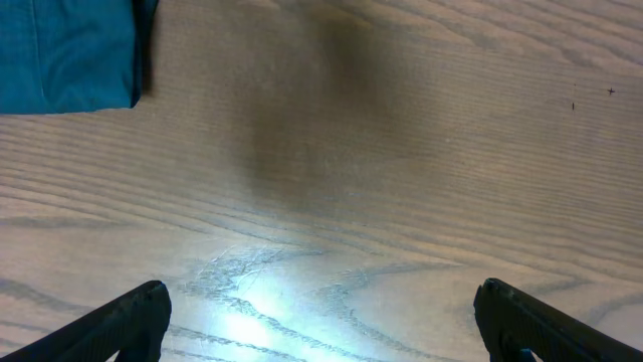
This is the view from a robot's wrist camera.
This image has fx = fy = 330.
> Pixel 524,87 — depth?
approximately 27.1cm
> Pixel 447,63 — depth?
approximately 26.6cm
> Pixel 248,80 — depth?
approximately 25.2cm
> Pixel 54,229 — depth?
approximately 23.4cm
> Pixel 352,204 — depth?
approximately 25.4cm
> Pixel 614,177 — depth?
approximately 27.5cm
